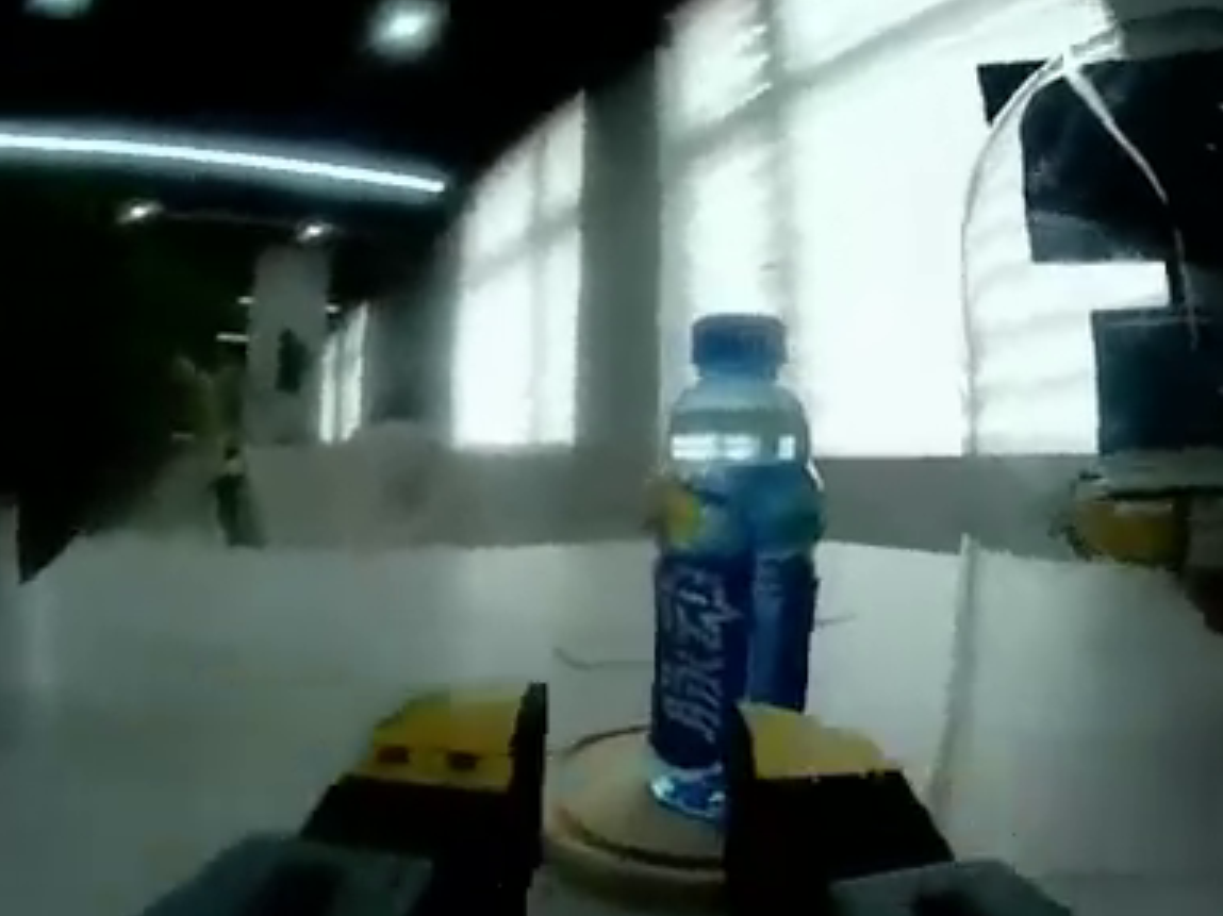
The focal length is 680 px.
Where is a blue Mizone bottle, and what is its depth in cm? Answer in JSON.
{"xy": [742, 493], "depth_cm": 25.3}
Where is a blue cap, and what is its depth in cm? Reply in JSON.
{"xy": [726, 346], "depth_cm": 27.6}
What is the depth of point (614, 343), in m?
2.95
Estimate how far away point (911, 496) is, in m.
1.65
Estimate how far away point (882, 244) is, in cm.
178.5
